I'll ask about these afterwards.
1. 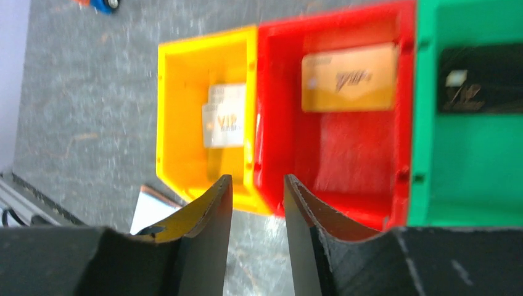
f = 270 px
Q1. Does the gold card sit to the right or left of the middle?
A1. right

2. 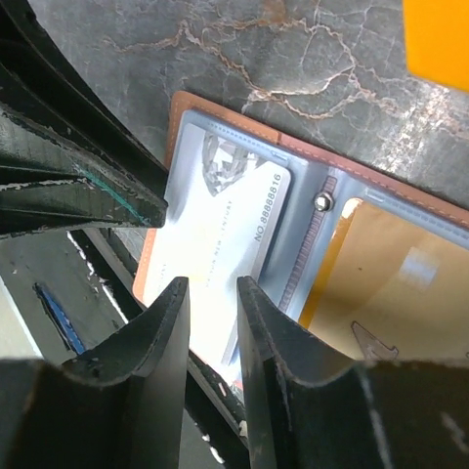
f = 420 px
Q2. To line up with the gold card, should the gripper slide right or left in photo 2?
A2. right

